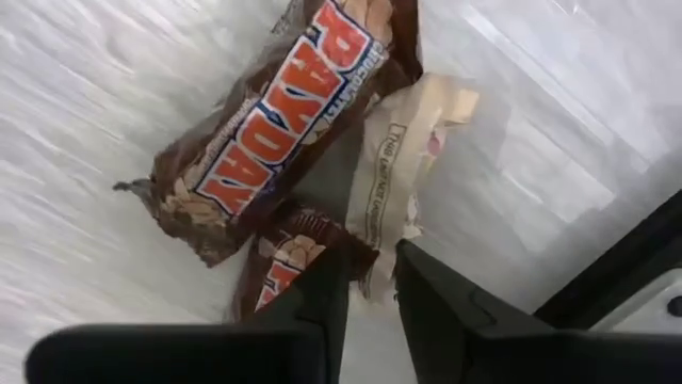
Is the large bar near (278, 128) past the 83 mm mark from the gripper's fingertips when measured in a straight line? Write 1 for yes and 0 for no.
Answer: 0
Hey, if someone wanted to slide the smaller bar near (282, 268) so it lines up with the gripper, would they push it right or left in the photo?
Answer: Right
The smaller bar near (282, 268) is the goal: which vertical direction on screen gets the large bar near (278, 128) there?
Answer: Down
